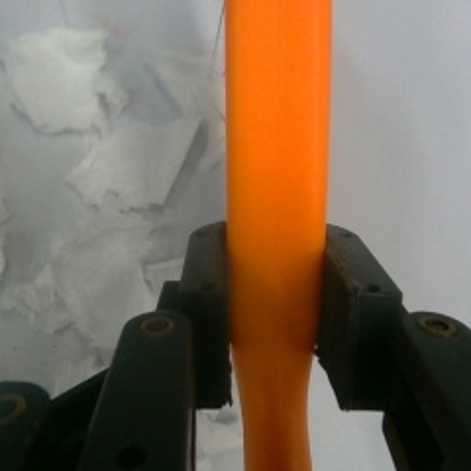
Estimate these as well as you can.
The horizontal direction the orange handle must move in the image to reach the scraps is left.
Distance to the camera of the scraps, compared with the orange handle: farther.
